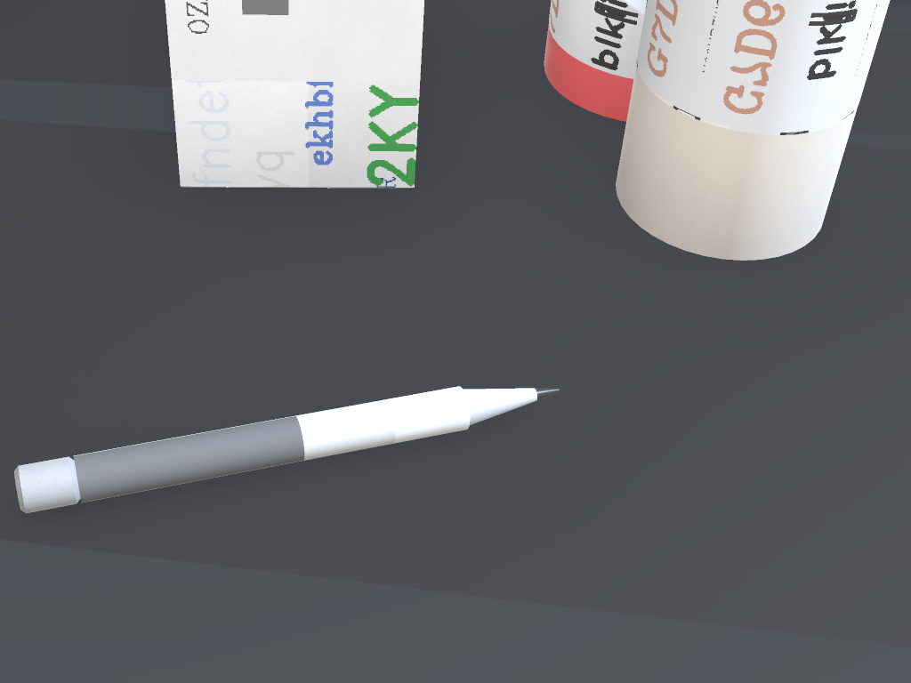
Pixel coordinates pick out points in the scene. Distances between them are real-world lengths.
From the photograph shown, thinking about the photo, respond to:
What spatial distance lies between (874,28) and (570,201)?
0.309ft

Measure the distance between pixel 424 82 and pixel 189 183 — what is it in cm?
9.1

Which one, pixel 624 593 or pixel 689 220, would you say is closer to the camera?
pixel 624 593

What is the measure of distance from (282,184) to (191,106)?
0.03 metres

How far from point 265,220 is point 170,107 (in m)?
0.07

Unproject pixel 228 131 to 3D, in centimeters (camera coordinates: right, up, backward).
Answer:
(-6.1, 5.7, -36.4)

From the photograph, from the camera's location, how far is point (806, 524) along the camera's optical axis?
296 millimetres

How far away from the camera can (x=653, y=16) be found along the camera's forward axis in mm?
345

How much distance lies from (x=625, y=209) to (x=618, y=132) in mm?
41

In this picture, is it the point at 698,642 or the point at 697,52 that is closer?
the point at 698,642

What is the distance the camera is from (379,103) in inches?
14.28

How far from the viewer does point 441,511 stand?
29.2 cm

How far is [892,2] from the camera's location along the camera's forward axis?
49.2cm

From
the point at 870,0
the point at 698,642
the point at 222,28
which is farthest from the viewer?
the point at 222,28

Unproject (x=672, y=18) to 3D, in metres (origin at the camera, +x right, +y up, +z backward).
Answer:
(0.054, 0.081, -0.337)

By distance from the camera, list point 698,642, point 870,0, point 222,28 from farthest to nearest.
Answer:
point 222,28 → point 870,0 → point 698,642

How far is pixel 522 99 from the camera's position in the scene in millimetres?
424

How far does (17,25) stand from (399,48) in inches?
6.12

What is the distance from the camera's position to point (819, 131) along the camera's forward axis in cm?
34.5

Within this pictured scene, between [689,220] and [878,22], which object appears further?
[689,220]

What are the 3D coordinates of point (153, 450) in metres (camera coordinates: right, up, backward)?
(-0.064, -0.023, -0.286)

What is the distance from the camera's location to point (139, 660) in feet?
0.85

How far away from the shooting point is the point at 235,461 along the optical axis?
290 mm
